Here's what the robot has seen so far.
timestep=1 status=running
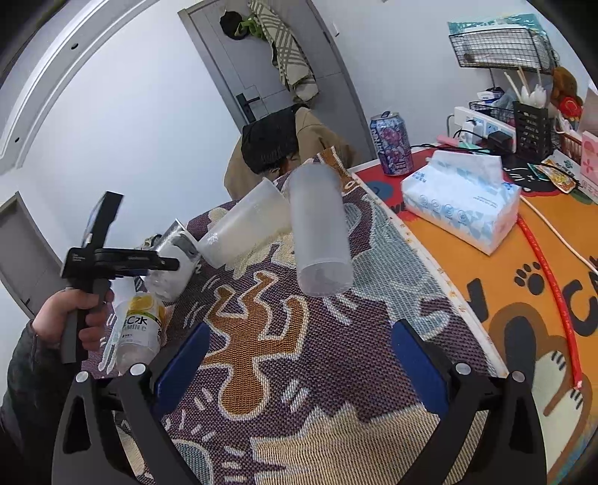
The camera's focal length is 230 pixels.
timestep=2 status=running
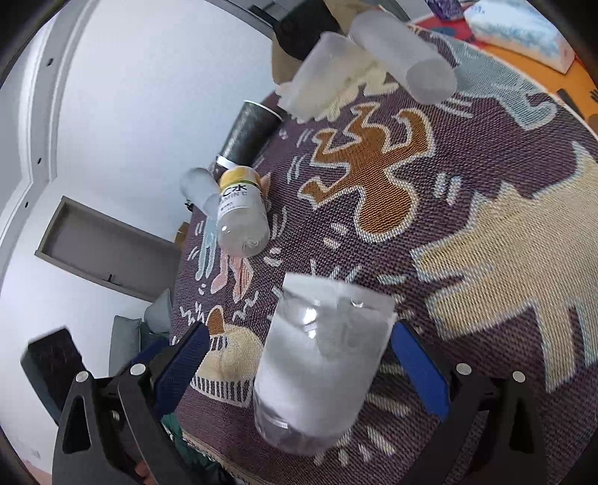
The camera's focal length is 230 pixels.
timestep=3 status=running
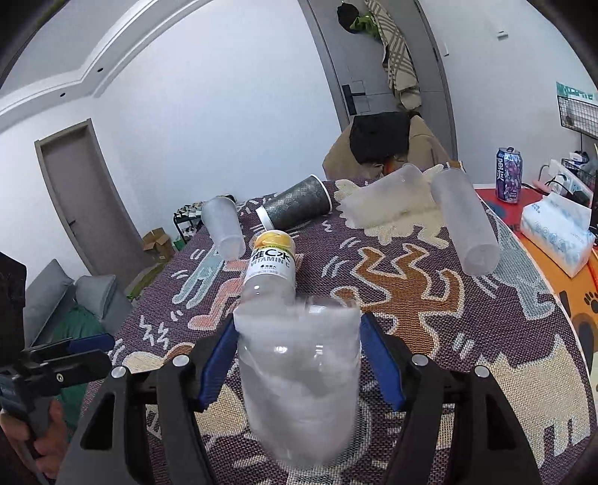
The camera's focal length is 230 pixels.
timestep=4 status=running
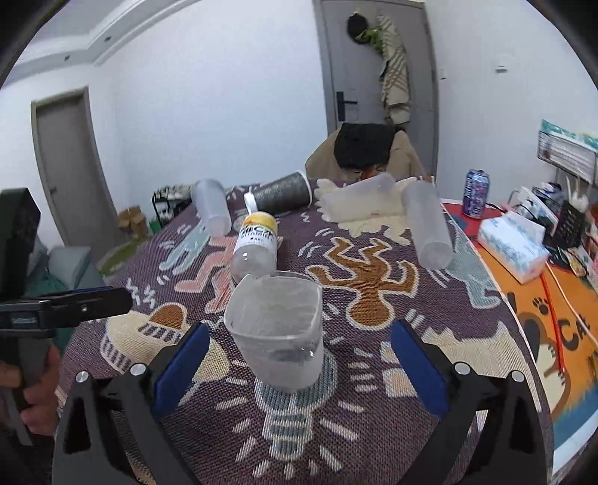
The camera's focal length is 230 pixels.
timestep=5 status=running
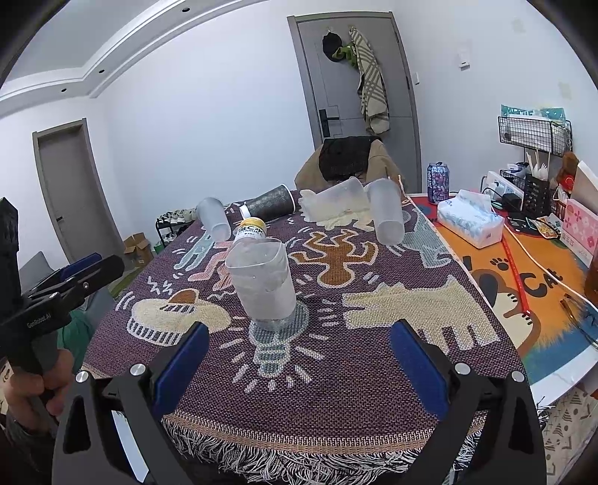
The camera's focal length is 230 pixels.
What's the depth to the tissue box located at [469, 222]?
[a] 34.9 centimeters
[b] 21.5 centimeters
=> [a]
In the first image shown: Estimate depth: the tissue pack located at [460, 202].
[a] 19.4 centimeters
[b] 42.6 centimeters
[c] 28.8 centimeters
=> [a]
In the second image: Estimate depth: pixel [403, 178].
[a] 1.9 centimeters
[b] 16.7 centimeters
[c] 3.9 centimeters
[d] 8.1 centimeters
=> [b]
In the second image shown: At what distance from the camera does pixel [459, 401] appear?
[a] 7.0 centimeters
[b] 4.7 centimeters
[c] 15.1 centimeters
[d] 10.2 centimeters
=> [b]
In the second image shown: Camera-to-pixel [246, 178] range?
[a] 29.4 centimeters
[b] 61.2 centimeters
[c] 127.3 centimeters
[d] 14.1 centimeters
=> [a]
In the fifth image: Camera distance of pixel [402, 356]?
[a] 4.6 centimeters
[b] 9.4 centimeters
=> [b]
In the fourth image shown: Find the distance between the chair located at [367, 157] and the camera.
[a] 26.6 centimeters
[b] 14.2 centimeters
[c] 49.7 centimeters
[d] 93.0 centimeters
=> [d]
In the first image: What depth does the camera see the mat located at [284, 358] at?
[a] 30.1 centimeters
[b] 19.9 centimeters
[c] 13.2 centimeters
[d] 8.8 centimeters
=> [b]
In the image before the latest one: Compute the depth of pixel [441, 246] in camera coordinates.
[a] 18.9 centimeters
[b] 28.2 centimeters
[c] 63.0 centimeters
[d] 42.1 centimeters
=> [b]
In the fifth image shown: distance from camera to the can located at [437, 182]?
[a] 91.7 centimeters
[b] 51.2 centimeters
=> [b]
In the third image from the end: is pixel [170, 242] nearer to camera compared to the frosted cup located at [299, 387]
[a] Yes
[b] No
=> [b]
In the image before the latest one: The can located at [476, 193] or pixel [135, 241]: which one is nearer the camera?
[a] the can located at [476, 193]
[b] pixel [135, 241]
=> [a]
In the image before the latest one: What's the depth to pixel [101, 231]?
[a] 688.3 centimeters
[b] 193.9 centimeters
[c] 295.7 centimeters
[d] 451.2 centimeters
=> [b]
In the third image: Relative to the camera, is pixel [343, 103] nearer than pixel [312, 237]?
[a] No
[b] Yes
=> [a]
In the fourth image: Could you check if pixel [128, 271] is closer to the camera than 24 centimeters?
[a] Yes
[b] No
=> [b]
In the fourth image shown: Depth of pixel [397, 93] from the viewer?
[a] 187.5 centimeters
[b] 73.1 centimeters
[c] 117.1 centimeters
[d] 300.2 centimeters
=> [c]
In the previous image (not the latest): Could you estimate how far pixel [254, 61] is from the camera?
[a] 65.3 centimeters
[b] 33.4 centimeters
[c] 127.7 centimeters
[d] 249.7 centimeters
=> [c]
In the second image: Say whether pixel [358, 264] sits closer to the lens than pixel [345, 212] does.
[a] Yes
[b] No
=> [a]
